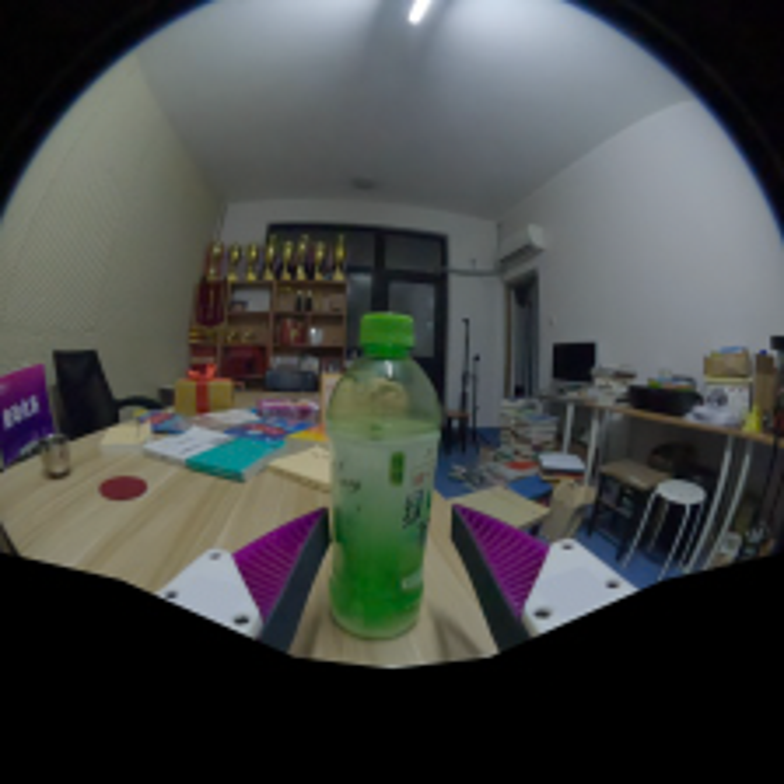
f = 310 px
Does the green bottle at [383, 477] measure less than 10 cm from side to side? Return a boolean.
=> True
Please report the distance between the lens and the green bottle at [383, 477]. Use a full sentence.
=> In this image, the depth of the green bottle at [383, 477] is roughly 5.2 in.
